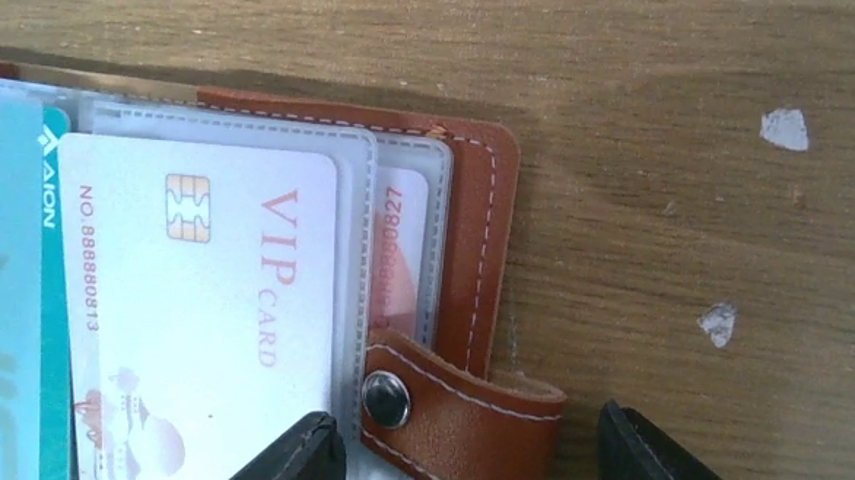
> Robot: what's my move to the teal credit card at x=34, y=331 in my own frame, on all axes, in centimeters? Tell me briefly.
That's 8.6 cm to the left, 0.8 cm up and 2.0 cm forward.
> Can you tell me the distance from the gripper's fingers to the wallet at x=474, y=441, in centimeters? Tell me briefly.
1.0 cm.
